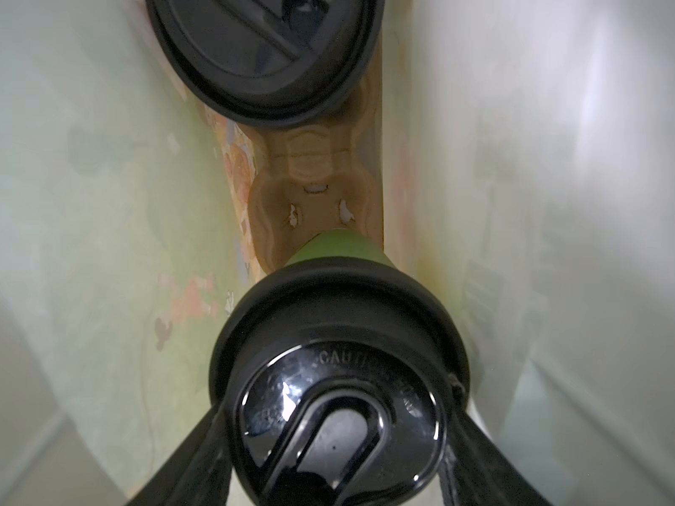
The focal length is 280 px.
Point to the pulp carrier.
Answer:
(312, 175)

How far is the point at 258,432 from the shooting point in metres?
0.077

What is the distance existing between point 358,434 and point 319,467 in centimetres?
1.4

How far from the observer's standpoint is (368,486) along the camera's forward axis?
8.0cm

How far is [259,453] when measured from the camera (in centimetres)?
7.8

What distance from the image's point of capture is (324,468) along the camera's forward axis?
7.9 centimetres

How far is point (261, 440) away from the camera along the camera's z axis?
3.05 inches

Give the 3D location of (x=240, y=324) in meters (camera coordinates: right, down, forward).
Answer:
(-0.030, 0.021, 0.089)

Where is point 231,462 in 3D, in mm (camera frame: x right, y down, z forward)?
(-31, 57, 83)

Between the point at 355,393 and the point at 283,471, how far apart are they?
0.096 feet

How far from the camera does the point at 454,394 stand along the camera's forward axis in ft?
0.294

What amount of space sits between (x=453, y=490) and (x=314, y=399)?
0.036 metres

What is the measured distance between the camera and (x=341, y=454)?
78 millimetres

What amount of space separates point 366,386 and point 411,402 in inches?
0.52

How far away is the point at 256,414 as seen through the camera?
7.7 centimetres
